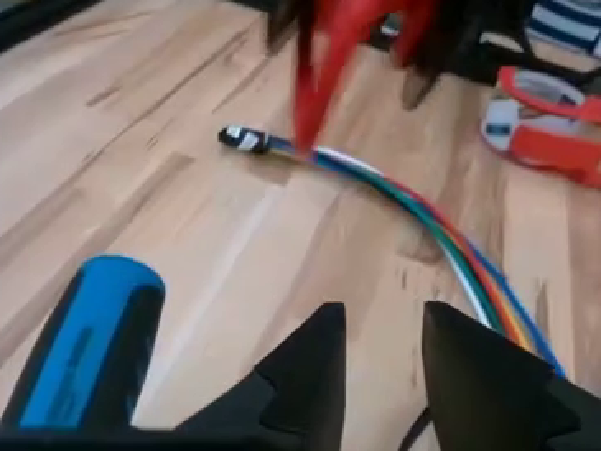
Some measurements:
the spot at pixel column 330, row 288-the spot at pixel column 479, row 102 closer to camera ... the spot at pixel column 330, row 288
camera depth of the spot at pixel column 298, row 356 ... 79 mm
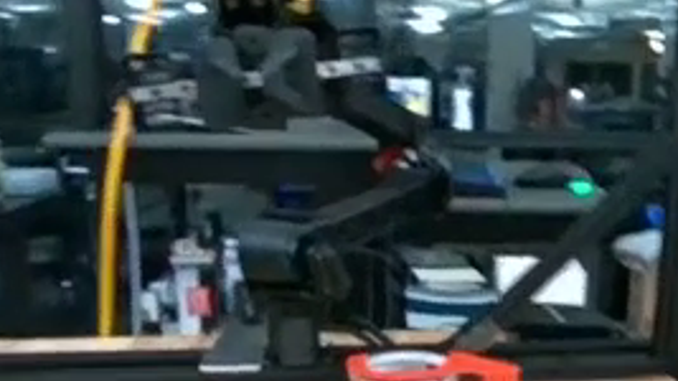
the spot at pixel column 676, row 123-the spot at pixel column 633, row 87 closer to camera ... the spot at pixel column 676, row 123
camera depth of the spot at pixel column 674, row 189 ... 736 mm
